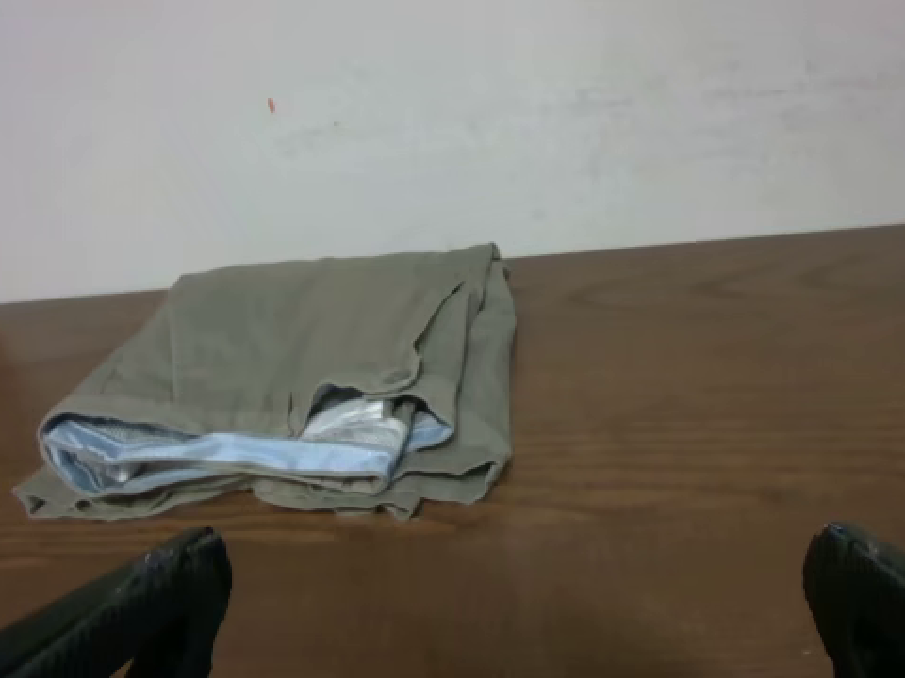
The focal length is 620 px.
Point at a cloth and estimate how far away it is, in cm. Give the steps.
Location: (383, 385)
Endpoints: (49, 413), (507, 375)
Span in pixels = √((507 - 49)² + (413 - 375)²) = 460 px
Real span ≈ 25.8 cm
Distance from the camera = focal length × real span / span in pixels = 620 × 25.8 / 460 = 34.8 cm
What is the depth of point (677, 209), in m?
0.605
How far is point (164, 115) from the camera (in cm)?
54.9
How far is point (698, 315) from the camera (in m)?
0.497
